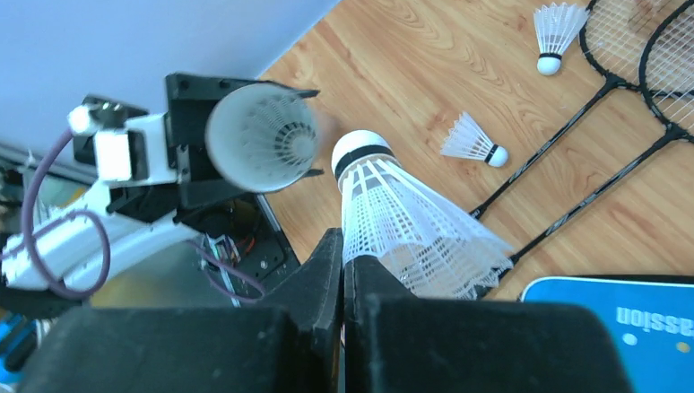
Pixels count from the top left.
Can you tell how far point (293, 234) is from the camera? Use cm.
roughly 60.2 centimeters
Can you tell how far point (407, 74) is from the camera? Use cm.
roughly 59.3 centimeters
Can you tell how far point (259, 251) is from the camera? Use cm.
roughly 61.0 centimeters
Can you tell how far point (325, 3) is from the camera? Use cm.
roughly 74.9 centimeters
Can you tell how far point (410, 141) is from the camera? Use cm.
roughly 56.0 centimeters
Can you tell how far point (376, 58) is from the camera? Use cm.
roughly 62.8 centimeters
